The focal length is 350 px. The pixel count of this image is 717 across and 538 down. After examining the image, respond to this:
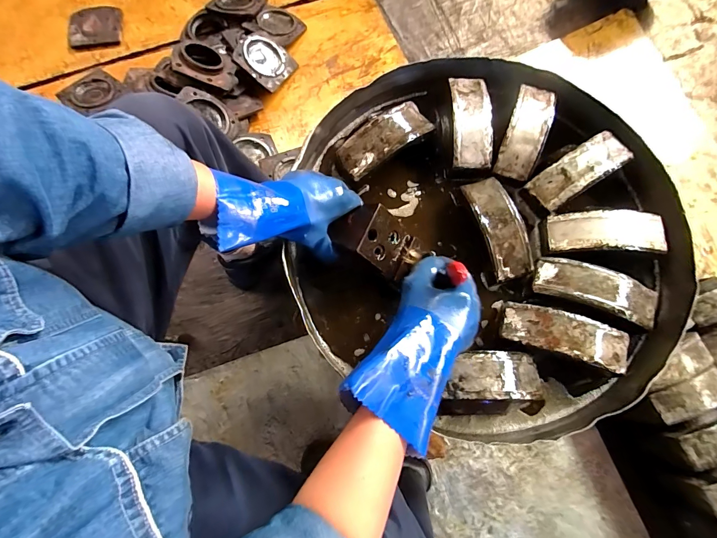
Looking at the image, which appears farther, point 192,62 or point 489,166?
point 192,62

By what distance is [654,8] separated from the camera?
1.176 meters

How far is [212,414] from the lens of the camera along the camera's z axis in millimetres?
800

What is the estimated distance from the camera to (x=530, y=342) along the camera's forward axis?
47.2 cm

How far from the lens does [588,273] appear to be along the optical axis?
491 mm

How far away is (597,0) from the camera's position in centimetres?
116.1

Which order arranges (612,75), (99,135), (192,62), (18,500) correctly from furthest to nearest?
(612,75) → (192,62) → (99,135) → (18,500)

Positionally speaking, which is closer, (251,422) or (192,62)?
(251,422)

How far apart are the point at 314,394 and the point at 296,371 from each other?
68 millimetres

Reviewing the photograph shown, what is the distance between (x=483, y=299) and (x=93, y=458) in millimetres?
492

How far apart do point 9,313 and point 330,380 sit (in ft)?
2.078

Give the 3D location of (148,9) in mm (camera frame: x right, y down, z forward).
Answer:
(-731, -904, 1222)

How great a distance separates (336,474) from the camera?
11.79 inches

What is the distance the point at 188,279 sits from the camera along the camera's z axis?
89.3 centimetres

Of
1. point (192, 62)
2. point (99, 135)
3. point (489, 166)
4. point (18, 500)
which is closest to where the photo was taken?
point (18, 500)

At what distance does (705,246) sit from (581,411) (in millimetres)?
827

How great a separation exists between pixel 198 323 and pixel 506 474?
789 millimetres

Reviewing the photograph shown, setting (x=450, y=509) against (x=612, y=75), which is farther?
(x=612, y=75)

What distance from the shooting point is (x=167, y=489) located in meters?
0.215

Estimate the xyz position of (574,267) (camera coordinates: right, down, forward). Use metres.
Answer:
(0.307, -0.003, 0.499)

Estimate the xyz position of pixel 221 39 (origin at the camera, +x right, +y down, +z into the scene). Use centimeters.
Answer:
(-43.7, -73.1, 111.4)

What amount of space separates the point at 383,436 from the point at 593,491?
719 mm

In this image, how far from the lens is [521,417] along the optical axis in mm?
500
